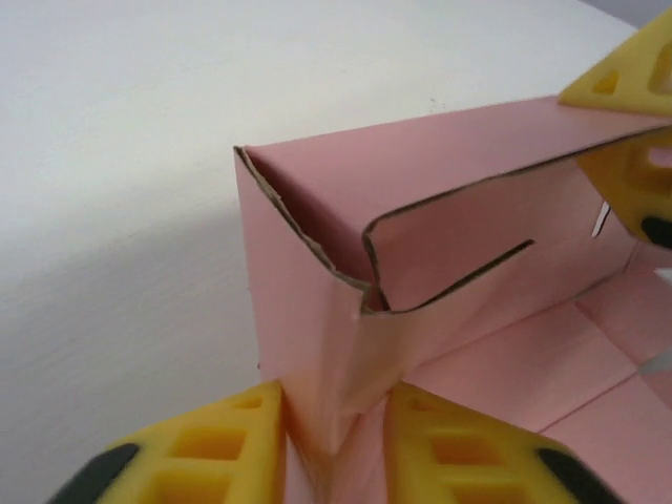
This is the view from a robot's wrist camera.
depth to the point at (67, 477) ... 118 mm.
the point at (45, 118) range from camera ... 207 mm.
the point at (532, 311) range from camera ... 190 mm.
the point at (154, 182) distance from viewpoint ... 193 mm.
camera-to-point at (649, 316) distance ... 196 mm.
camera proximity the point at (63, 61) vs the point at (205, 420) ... The point at (205, 420).
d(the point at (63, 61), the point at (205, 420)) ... 255 mm.
